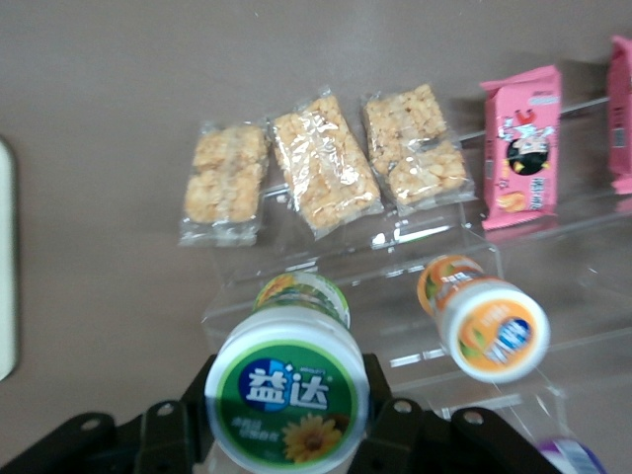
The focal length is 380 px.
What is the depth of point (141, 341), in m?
0.394
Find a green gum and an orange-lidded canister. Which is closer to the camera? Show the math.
Green gum: pixel (287, 394), depth ≈ 12.1 cm
Orange-lidded canister: pixel (486, 324), depth ≈ 20.6 cm
Depths: 12.1 < 20.6
Closer: green gum
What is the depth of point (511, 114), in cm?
28.6
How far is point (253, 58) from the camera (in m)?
0.346
